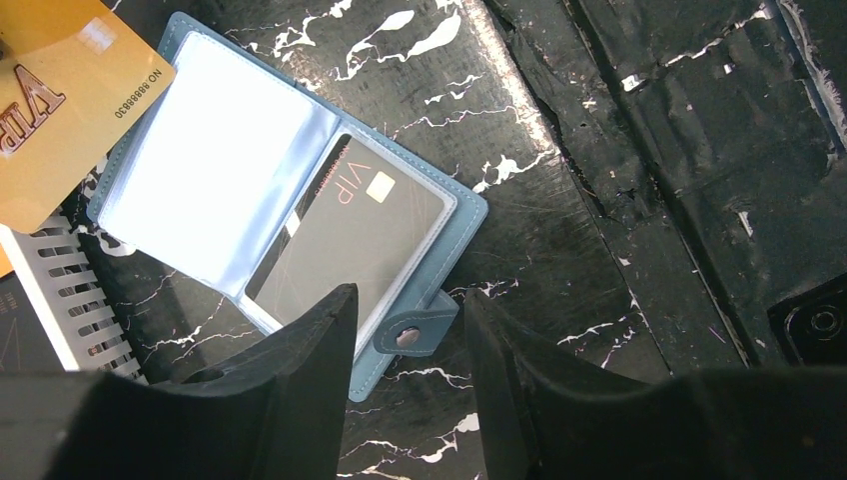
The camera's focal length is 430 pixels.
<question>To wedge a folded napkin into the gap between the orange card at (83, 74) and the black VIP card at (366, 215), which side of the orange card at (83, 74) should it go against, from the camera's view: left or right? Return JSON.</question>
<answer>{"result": "right"}</answer>
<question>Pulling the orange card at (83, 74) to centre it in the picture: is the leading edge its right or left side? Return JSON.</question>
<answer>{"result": "right"}</answer>
